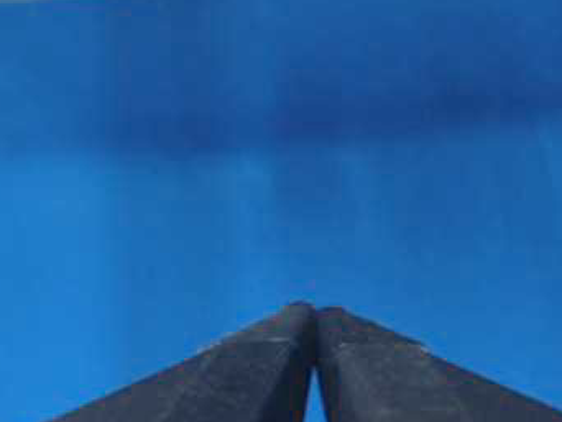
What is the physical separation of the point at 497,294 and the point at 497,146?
1.63 inches

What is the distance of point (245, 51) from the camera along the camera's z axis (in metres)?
0.31

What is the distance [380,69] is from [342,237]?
49mm

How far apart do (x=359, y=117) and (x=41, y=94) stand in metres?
0.09

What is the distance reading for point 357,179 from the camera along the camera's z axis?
0.984 feet

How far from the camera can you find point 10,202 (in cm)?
30.4

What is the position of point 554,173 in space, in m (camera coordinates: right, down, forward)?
(0.076, -0.011, 0.296)

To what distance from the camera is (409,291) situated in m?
0.29

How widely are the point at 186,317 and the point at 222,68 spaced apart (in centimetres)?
7.2

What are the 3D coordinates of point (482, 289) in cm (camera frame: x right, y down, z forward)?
(5.5, 2.2, 29.2)

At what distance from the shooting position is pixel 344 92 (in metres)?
0.30

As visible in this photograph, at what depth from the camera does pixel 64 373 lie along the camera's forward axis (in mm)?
295

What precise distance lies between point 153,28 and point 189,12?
0.01m

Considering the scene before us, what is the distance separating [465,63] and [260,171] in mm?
65

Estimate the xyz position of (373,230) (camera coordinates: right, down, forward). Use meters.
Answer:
(0.026, 0.005, 0.297)

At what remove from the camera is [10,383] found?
29.5 centimetres

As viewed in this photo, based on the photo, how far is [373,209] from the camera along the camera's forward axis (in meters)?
0.30

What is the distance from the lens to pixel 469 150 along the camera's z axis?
0.982 ft
